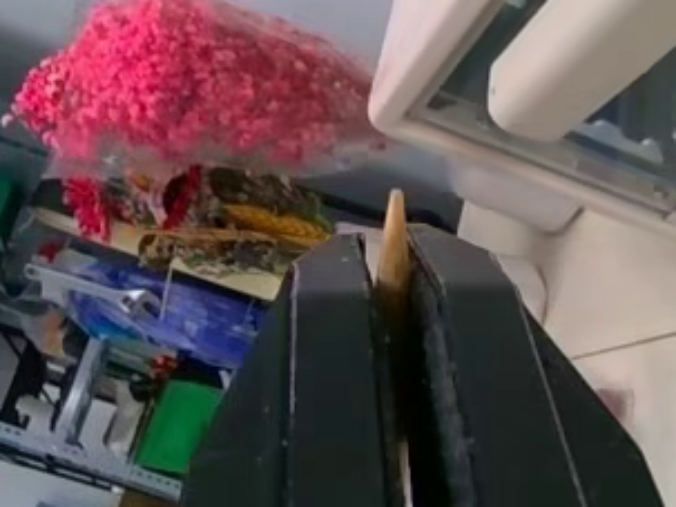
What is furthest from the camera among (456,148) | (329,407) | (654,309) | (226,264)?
(226,264)

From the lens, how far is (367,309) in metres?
0.08

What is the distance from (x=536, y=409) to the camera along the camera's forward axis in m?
0.07

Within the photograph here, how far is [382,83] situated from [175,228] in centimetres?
23.5

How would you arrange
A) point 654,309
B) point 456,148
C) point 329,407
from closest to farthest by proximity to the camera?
point 329,407, point 456,148, point 654,309

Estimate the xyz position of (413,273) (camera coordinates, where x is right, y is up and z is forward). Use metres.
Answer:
(0.007, -0.002, 0.087)

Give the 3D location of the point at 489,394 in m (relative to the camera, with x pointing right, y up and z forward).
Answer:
(0.012, -0.011, 0.068)

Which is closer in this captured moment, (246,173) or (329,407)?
(329,407)

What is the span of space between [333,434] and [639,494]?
22 millimetres

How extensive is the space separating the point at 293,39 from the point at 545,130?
0.23 m

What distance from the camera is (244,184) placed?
1.805 feet

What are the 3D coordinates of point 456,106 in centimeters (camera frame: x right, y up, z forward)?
(4.6, 5.8, 34.3)

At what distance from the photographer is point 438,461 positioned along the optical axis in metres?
0.07

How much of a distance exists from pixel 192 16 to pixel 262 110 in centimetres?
6.0

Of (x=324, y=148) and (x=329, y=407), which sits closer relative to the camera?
(x=329, y=407)

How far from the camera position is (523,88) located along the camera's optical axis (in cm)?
25.7

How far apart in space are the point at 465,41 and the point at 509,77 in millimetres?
50

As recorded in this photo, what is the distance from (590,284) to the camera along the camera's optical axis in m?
0.57

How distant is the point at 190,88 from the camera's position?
1.427ft

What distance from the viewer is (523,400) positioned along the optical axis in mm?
68

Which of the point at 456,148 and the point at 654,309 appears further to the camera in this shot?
the point at 654,309

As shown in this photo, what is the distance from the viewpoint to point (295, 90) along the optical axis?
46.6 centimetres

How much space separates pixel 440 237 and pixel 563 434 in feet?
0.10
